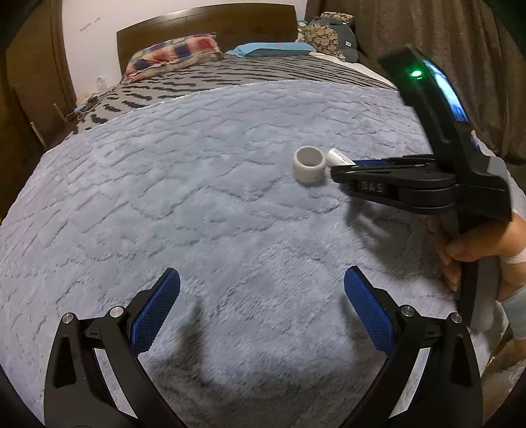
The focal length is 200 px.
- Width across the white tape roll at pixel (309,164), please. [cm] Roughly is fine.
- 3 cm.
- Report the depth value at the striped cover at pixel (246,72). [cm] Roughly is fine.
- 63 cm.
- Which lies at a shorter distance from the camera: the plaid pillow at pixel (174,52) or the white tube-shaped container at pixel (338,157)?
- The white tube-shaped container.
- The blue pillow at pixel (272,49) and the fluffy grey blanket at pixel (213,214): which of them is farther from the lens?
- The blue pillow.
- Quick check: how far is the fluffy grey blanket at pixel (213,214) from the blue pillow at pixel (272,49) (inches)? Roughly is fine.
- 52 in.
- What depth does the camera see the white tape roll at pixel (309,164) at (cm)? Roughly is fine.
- 20 cm.
